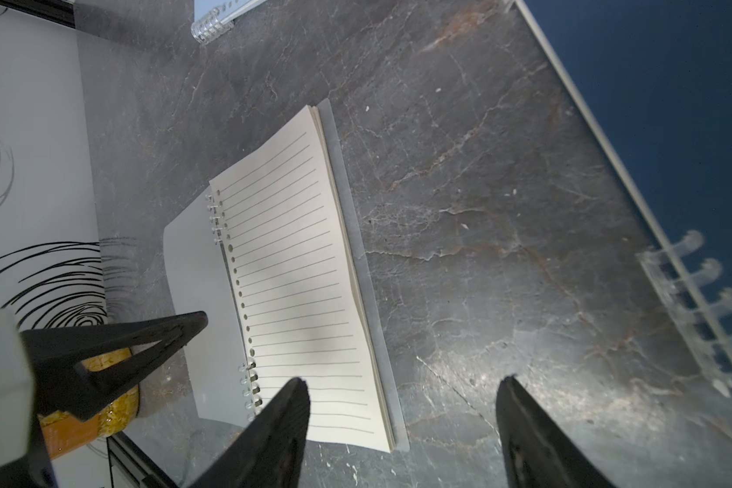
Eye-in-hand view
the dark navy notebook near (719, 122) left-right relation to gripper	Right
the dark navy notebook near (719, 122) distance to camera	3.7 in
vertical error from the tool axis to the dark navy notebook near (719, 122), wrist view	2.9 in up
